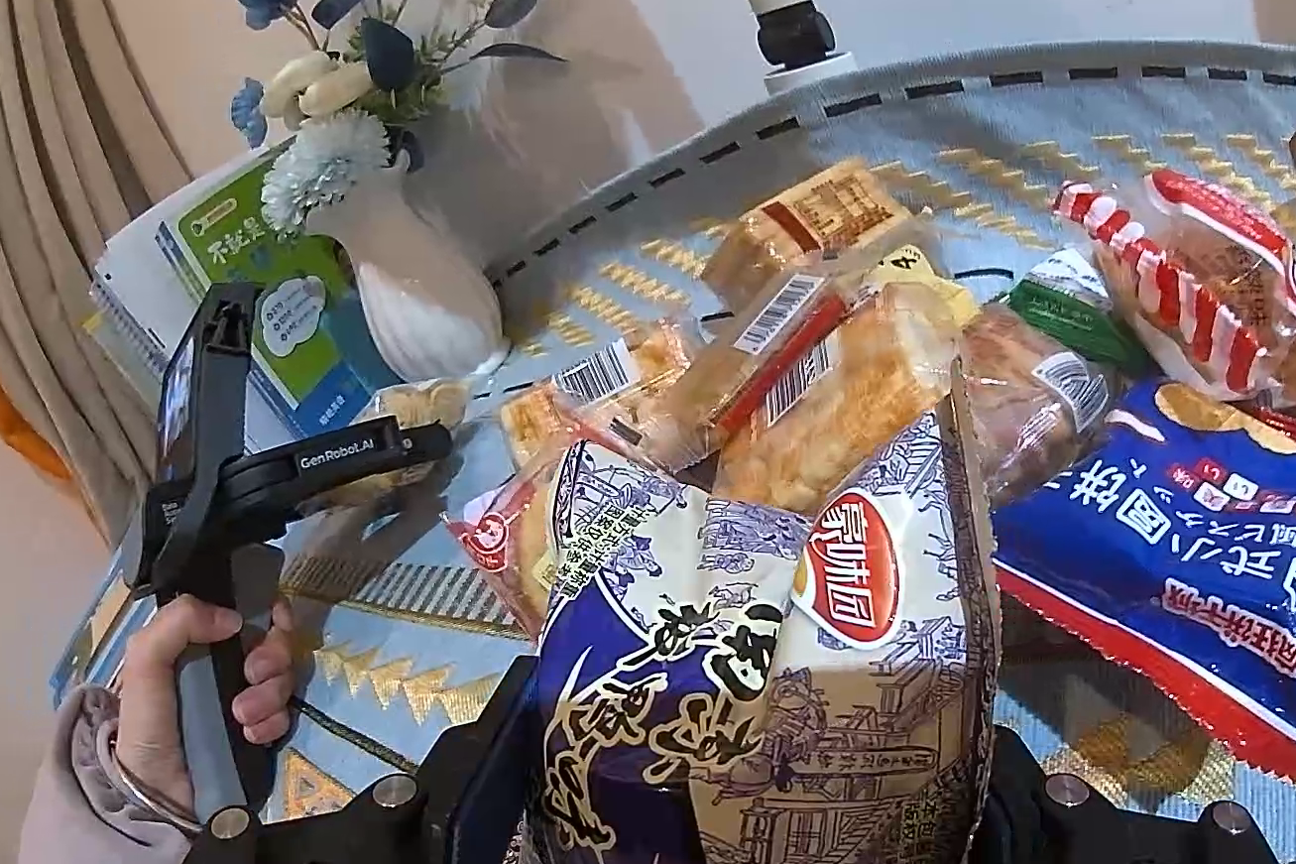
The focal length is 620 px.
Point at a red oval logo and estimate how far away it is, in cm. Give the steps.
Location: (854, 573)
Edge pixels: (807, 562), (899, 573)
Span in the image = √((899 - 807)² + (573 - 562)²) = 93 px
Real span ≈ 1.2 cm
Distance from the camera = focal length × real span / span in the image = 620 × 1.2 / 93 = 8.0 cm
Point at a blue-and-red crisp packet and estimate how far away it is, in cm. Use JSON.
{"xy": [1185, 551], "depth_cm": 8.6}
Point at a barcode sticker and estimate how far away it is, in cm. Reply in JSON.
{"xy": [793, 296], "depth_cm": 17.1}
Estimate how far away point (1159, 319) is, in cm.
12.0
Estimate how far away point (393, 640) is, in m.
0.229
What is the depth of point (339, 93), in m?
0.250
